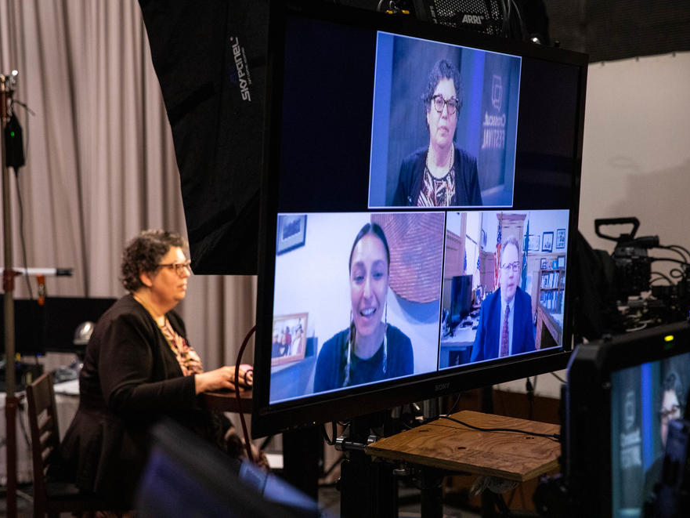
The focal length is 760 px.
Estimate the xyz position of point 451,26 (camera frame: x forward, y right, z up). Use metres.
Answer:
(1.73, 0.24, 0.53)

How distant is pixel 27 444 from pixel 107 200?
1.54 metres

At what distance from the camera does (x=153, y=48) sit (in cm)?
159

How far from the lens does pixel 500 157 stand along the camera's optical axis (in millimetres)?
1731

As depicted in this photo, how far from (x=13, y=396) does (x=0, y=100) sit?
4.18 ft

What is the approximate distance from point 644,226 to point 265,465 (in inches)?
81.1

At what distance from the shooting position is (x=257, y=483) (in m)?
0.59

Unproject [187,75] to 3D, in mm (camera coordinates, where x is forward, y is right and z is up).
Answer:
(1574, -327, 381)

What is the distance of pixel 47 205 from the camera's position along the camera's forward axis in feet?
15.3

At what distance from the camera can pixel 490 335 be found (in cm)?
175

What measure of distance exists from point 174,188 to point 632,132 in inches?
101

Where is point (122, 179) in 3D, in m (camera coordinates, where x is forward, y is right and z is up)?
(4.56, -1.34, 0.48)

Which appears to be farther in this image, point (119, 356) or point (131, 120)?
point (131, 120)

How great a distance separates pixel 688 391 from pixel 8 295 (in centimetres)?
289

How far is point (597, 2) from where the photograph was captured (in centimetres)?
382

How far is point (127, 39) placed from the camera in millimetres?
4485

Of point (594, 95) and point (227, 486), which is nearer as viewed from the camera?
point (227, 486)

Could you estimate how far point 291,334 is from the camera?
4.43ft

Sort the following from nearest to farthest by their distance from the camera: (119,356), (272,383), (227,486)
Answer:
(227,486) → (272,383) → (119,356)

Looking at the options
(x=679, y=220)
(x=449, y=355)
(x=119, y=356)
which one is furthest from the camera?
(x=679, y=220)

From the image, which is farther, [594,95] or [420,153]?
[594,95]

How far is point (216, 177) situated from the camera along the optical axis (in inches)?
62.6

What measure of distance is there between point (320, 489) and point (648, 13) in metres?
3.08
